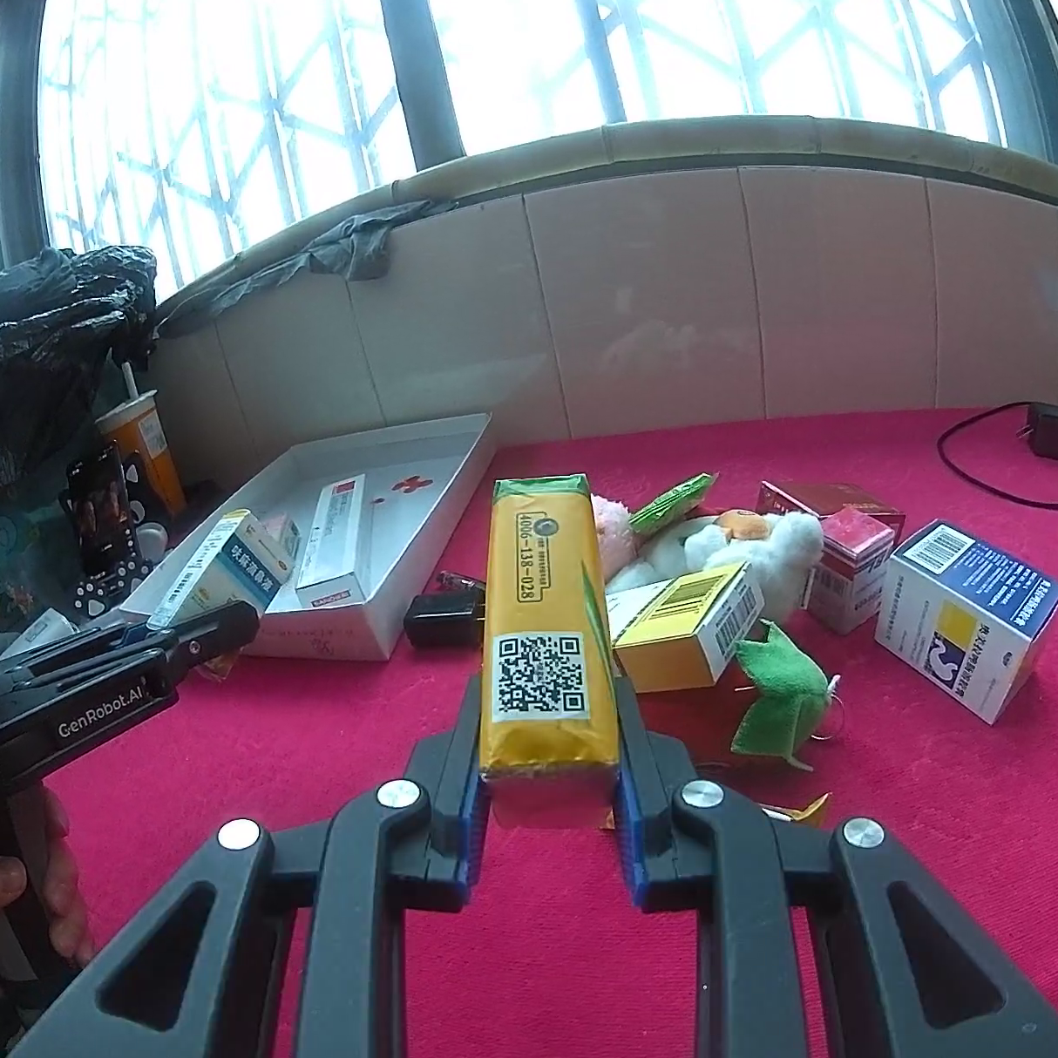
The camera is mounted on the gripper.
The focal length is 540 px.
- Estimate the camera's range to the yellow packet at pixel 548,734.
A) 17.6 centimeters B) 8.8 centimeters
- B
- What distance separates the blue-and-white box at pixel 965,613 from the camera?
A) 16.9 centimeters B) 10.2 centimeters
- A
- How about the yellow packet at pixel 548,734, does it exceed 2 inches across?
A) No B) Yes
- A
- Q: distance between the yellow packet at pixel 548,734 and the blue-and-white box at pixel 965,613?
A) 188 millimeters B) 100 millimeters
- A
